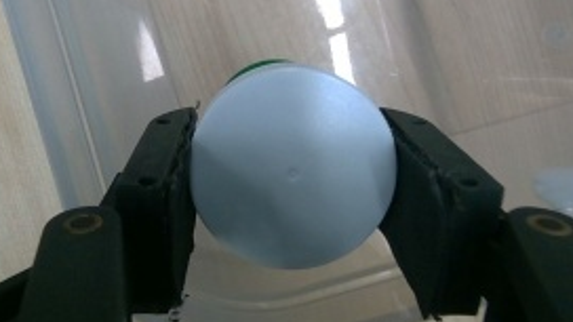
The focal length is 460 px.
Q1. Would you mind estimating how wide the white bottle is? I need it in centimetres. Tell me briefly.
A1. roughly 3.9 cm

